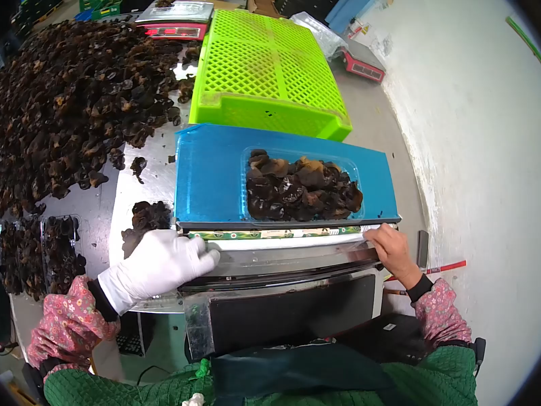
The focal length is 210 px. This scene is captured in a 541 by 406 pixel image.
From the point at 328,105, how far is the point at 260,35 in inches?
12.15

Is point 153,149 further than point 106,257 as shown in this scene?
Yes

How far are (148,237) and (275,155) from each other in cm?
23.7

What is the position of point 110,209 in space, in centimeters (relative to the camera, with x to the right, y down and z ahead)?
(-37.3, 1.5, 37.9)

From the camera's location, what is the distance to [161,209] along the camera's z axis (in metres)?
0.396

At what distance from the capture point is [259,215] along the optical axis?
31.9cm

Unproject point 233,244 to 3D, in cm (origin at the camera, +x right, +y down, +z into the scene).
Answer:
(-5.6, 6.3, 30.8)

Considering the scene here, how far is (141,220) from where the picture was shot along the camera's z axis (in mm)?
378

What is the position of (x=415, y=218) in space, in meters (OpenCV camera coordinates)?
(0.654, 0.068, 0.770)

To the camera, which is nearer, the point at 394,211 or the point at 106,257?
the point at 106,257

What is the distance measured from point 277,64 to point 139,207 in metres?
0.480

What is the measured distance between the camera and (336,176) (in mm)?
351

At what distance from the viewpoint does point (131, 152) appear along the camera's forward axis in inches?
16.98

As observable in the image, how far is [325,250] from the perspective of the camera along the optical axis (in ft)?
1.250

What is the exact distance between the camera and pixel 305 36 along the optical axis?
1.830 feet

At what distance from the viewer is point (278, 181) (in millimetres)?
324

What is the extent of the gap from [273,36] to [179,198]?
0.562 metres

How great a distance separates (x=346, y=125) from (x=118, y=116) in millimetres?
589

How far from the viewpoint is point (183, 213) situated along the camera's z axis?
11.54 inches

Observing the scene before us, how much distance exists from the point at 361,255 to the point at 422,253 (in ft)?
1.841
